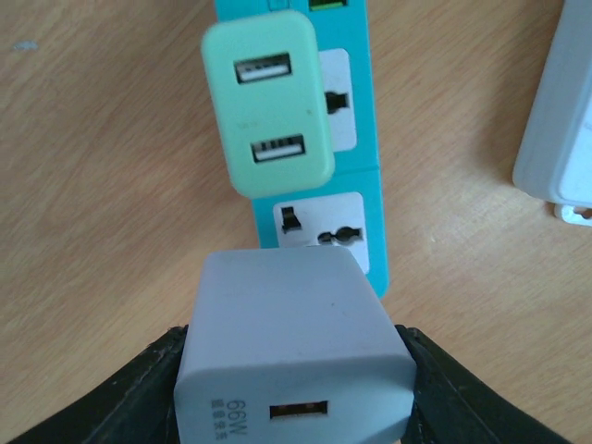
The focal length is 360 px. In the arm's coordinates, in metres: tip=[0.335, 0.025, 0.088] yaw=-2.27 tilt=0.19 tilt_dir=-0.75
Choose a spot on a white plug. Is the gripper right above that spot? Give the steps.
White plug: at (297, 358)
Where the gripper would land: (295, 347)
Error right in the picture ≈ 0.000 m
Error up in the picture ≈ 0.013 m (measured in the arm's xy plane; from this camera angle, the point appears below the landing spot)
Picture right, in the arm's axes = (cos(yaw), sin(yaw)) = (cos(-2.27), sin(-2.27)) = (-0.644, -0.765)
Picture up, in the arm's axes = (-sin(yaw), cos(yaw)) = (0.765, -0.644)
Move = error right * picture right + error up * picture up = 0.000 * (-0.644, -0.765) + 0.013 * (0.765, -0.644) = (0.010, -0.008) m
New position = tip + move = (0.335, 0.025) + (0.010, -0.008) = (0.345, 0.017) m
Length of the move = sqrt(0.010^2 + (-0.008)^2) = 0.013 m
Lined up (within 0.02 m)? 0.013 < 0.02, so yes
